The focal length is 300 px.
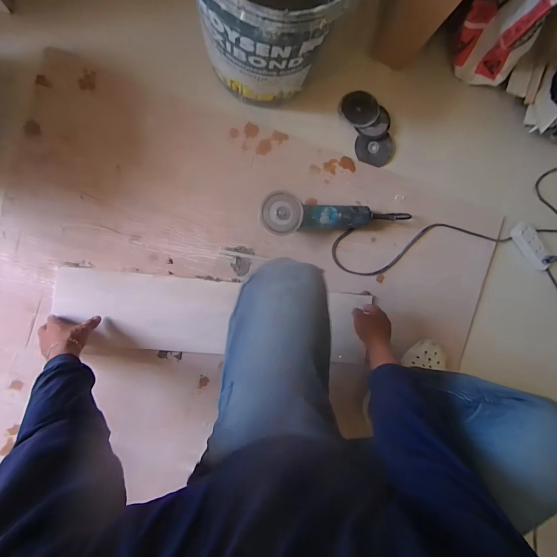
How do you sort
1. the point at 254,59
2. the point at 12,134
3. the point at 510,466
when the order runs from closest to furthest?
1. the point at 510,466
2. the point at 254,59
3. the point at 12,134

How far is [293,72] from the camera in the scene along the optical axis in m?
0.609

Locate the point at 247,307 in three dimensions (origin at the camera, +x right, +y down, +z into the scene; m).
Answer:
(-0.047, 0.043, 0.451)

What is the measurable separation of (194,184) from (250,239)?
0.625 ft

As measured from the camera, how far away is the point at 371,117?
791 mm

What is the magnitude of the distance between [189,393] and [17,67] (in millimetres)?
830

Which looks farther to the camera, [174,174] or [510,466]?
[174,174]

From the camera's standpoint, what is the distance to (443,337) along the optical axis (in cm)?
85.9

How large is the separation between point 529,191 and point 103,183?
115.4 cm

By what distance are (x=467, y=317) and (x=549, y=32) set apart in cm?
78.1

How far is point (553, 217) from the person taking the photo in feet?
2.771

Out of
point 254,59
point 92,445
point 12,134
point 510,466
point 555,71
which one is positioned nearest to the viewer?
point 92,445

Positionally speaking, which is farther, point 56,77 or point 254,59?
point 56,77

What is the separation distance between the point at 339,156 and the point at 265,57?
12.07 inches

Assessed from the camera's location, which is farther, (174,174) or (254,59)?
(174,174)

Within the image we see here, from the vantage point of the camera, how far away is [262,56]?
0.553 meters

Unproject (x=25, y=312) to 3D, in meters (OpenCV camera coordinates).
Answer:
(-0.587, 0.079, 0.696)

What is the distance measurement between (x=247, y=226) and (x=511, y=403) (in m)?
0.608

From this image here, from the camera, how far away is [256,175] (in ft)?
2.484

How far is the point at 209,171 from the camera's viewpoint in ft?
2.425

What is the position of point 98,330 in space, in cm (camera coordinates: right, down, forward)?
(-41.5, 11.9, 69.2)

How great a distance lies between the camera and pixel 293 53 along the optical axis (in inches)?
21.64

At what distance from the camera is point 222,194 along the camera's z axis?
74.7 cm
